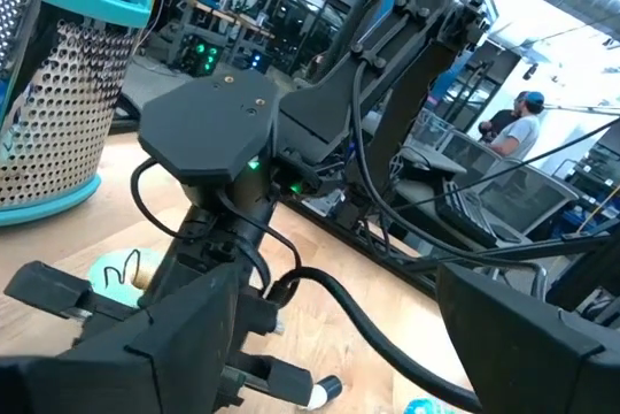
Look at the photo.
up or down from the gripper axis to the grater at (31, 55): up
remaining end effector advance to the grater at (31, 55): 16.6 centimetres
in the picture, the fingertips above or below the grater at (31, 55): below
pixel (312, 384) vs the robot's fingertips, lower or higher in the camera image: lower
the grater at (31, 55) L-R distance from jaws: left 18.9 centimetres
